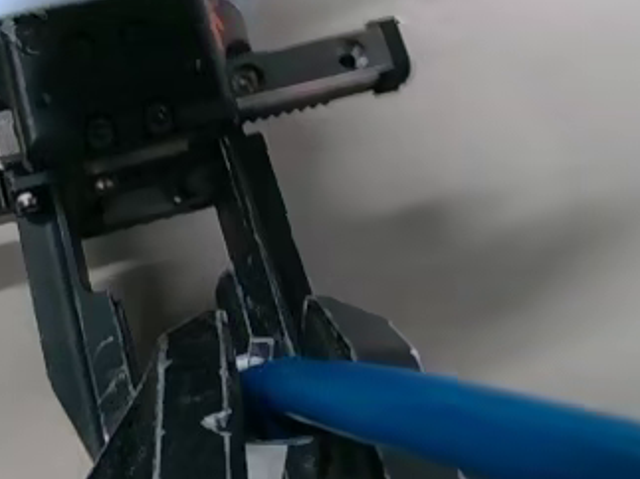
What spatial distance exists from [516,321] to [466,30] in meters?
0.09

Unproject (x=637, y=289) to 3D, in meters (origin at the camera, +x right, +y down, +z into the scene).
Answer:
(0.067, 0.011, 0.179)

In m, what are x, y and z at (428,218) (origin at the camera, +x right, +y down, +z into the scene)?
(0.024, -0.005, 0.183)

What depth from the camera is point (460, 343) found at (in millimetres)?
166

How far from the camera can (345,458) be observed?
75 mm

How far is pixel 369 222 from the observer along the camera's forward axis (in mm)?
180

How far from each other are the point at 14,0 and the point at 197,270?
9.3 centimetres

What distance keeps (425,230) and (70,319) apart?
0.09 metres

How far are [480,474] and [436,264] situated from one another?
11.4 centimetres

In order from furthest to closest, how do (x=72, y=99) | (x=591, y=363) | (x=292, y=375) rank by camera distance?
1. (x=591, y=363)
2. (x=72, y=99)
3. (x=292, y=375)

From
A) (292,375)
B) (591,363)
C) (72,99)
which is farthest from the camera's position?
(591,363)

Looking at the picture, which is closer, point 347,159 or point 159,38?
point 159,38

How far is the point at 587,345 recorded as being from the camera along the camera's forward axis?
0.17 metres

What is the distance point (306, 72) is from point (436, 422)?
0.10m

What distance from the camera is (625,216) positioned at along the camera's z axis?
190 mm

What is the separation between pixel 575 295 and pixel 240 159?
0.260 feet

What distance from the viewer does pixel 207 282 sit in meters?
0.17

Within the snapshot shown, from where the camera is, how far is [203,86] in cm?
13.6

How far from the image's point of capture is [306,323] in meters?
0.10

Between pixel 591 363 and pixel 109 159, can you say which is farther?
pixel 591 363

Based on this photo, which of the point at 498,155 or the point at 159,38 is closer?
the point at 159,38

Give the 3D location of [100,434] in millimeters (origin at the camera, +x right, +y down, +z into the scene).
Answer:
(-36, 32, 125)

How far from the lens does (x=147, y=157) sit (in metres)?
0.14
